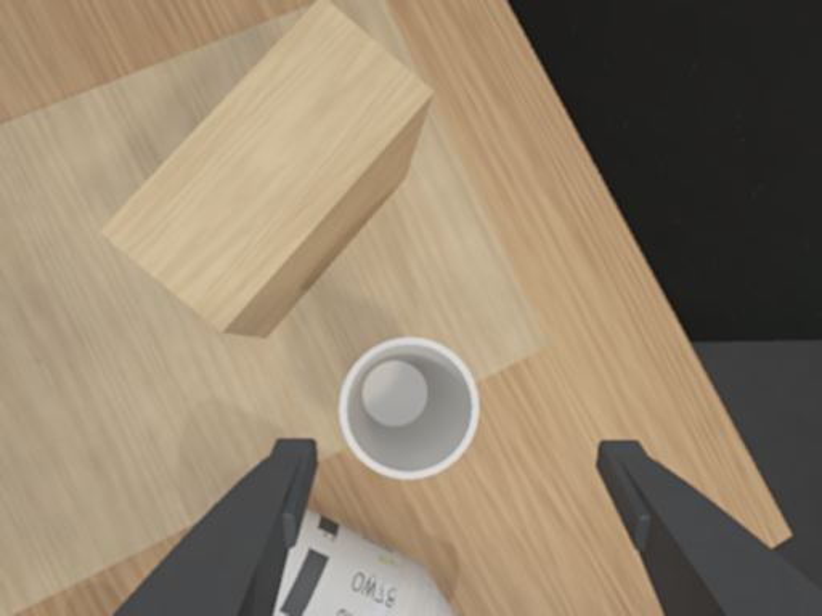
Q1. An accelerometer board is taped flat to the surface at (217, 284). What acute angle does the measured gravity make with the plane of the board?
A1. 90 deg

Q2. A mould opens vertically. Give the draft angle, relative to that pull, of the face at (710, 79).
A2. 0 deg

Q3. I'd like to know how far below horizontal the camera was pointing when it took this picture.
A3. 82 deg

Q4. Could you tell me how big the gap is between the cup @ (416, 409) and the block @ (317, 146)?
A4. 0.05 m

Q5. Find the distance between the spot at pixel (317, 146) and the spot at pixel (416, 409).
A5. 0.18 m

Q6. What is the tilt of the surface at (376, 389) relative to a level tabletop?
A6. 0 deg

